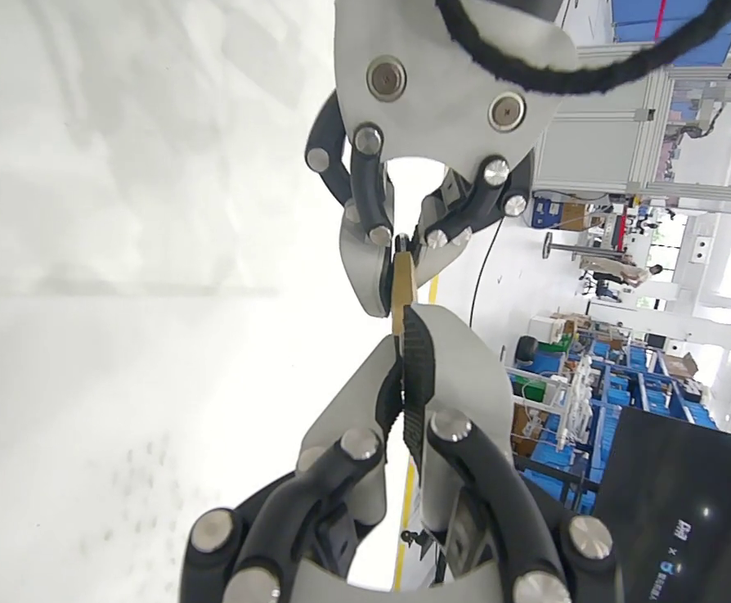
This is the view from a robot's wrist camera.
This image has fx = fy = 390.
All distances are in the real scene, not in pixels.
Euclidean pixel (720, 339)–pixel (663, 76): 515 centimeters
distance from pixel (730, 578) to pixel (129, 522): 263 centimeters
pixel (720, 339) camera range: 556 centimeters
